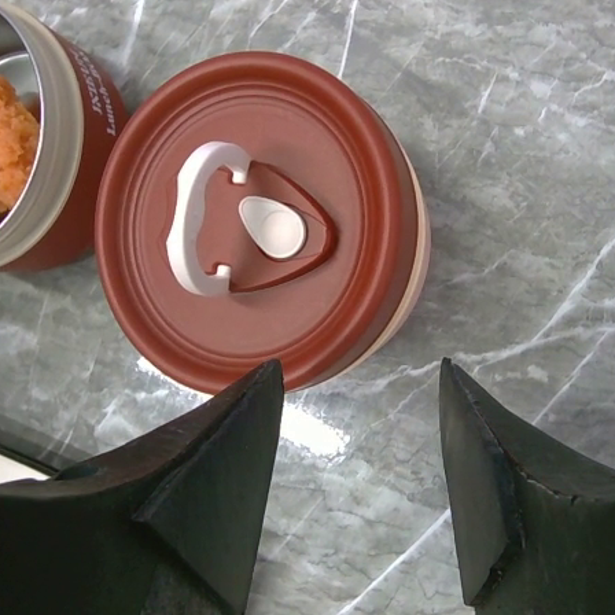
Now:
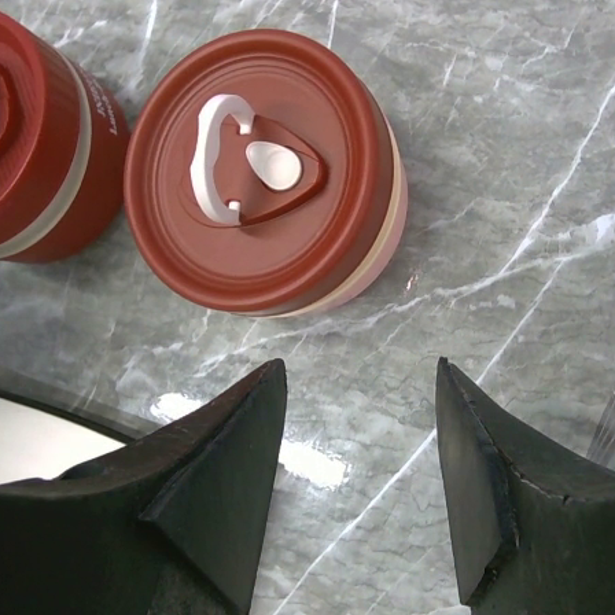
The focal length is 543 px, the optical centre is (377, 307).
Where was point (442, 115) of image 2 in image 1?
[475, 149]
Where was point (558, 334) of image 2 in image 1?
[595, 415]
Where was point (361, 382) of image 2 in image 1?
[367, 451]
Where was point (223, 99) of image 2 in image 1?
[210, 150]
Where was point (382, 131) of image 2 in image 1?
[405, 185]
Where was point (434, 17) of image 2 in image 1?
[472, 27]
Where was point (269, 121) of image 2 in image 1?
[269, 169]
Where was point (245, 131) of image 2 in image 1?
[238, 179]
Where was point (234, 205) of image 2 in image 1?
[222, 270]
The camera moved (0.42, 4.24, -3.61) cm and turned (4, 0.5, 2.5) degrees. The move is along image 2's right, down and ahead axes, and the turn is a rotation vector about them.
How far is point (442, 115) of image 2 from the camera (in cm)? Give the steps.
In image 1: (475, 149)
Lens distortion: small
Without the rotation = (475, 149) rotated by (-4, -0.5, -2.5) degrees = (462, 186)
Parallax in y = 186 − 115 = 71 px
Pixels from centre = 186 − 307 = -121 px
Depth = (focal length × move down − pixels from centre × move ahead) ÷ parallax = (543 × 4.24 − (-121) × (-3.61)) ÷ 71 = (2302.32 − 436.81) ÷ 71 = 1865.51 ÷ 71 = 26.3 cm
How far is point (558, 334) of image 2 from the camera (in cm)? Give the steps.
In image 1: (595, 415)
Lens distortion: small
Without the rotation = (595, 415) rotated by (-4, -0.5, -2.5) degrees = (598, 445)
Parallax in y = 445 − 334 = 111 px
Pixels from centre = 445 − 307 = 138 px
Depth = (focal length × move down − pixels from centre × move ahead) ÷ parallax = (543 × 4.24 − 138 × (-3.61)) ÷ 111 = (2302.32 − (-498.18)) ÷ 111 = 2800.5 ÷ 111 = 25.2 cm
